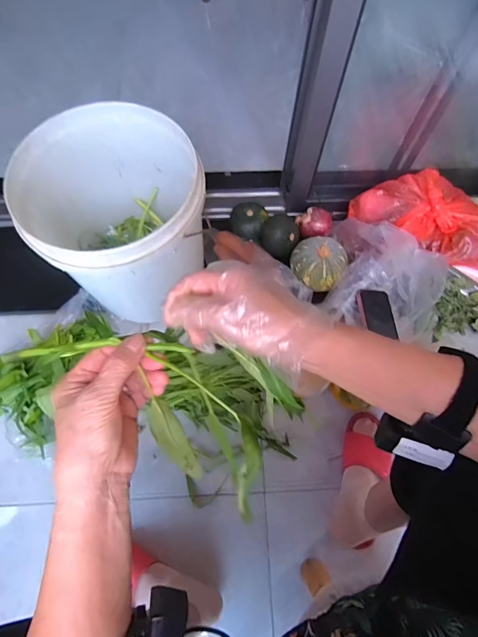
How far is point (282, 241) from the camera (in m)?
0.81
